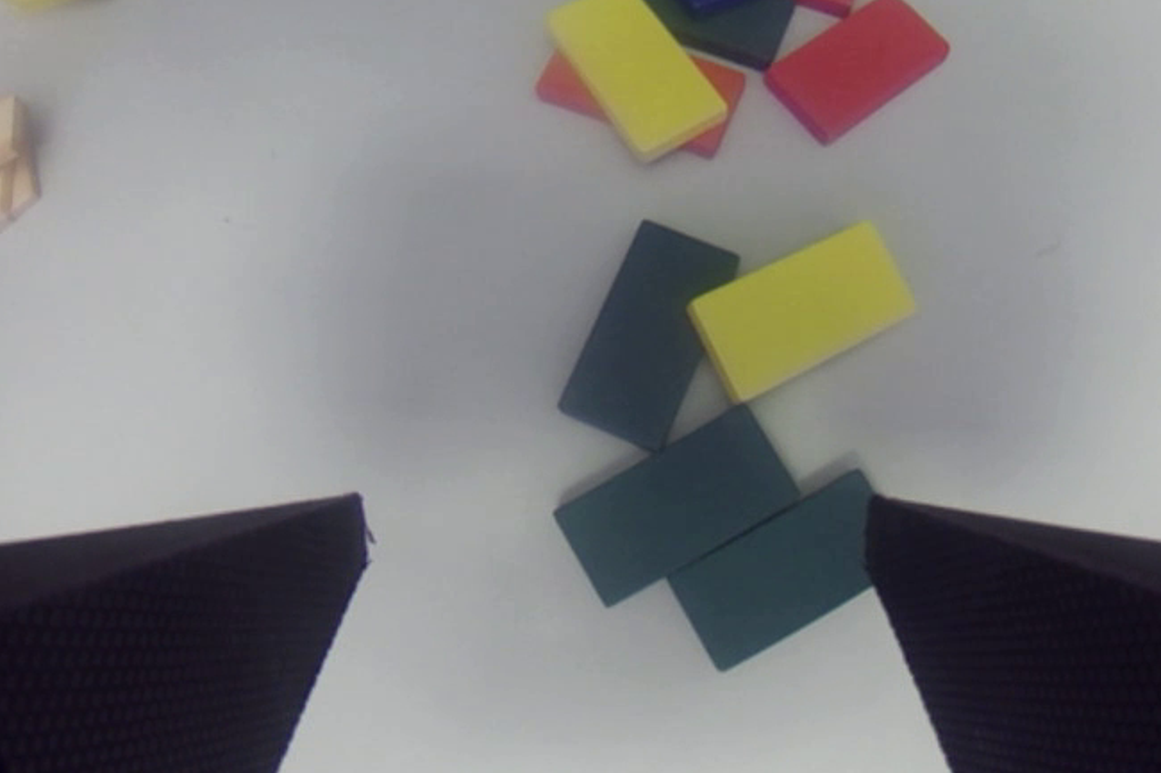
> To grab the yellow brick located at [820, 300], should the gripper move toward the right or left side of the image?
Right
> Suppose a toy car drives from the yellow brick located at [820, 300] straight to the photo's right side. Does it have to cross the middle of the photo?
No
